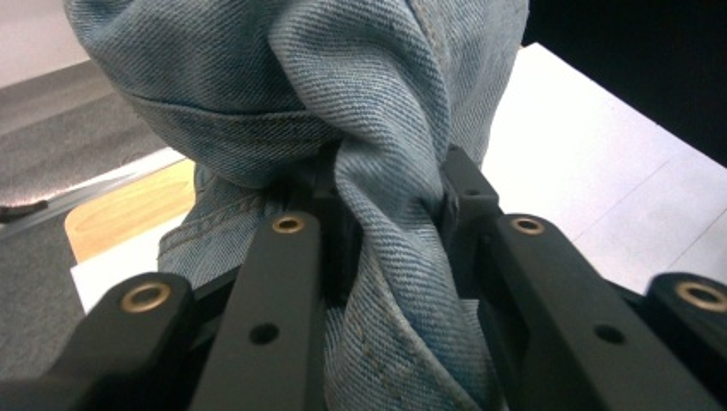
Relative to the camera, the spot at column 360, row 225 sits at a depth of 8.6 cm.
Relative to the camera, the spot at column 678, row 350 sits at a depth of 6.1 cm.
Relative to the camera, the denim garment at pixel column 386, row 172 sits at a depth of 8.4 cm.
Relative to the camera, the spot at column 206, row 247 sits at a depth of 12.6 cm.
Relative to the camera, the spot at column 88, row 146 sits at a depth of 139.1 cm.
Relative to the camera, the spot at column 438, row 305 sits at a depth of 8.0 cm.
